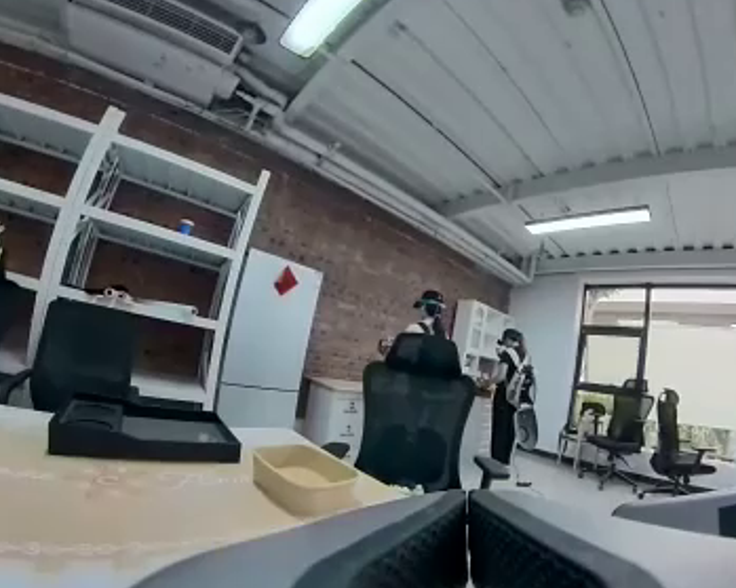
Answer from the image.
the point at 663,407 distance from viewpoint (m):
1.87
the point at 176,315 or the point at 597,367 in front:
point at 176,315
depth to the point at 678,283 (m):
2.75
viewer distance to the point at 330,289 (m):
2.93
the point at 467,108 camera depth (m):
2.12
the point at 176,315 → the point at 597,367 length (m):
4.39
